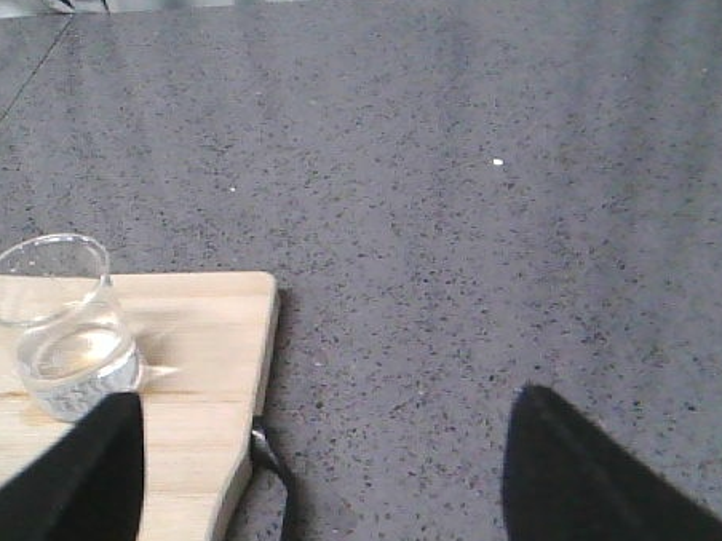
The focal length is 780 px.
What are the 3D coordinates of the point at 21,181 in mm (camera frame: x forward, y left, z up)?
(471, 207, 55)

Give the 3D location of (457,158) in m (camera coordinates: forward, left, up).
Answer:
(0.453, -0.056, 0.065)

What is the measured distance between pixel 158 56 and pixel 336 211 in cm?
24.3

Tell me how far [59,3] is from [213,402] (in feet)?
1.55

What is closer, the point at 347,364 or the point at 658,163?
the point at 347,364

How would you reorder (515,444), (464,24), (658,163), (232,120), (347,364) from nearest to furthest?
(515,444) → (347,364) → (658,163) → (232,120) → (464,24)

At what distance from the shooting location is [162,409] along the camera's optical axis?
0.31 m

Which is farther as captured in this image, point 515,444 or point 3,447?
point 3,447

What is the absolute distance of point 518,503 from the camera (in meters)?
0.11

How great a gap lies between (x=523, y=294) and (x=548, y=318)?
0.72 inches

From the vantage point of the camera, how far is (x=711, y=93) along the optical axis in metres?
0.48

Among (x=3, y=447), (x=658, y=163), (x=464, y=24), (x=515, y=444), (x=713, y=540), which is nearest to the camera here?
(x=713, y=540)

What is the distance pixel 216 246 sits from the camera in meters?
0.41

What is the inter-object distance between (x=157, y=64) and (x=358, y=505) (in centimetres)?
39.5

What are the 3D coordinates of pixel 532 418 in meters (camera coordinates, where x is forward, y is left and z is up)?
(0.105, -0.022, -0.019)

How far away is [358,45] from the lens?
0.57m

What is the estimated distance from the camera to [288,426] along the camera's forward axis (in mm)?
322

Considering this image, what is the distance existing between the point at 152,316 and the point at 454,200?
0.566 feet

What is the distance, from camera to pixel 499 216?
412 mm

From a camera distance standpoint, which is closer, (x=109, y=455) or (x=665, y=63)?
(x=109, y=455)

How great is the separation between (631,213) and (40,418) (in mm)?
295

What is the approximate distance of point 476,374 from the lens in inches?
13.25

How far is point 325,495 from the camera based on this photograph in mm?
298
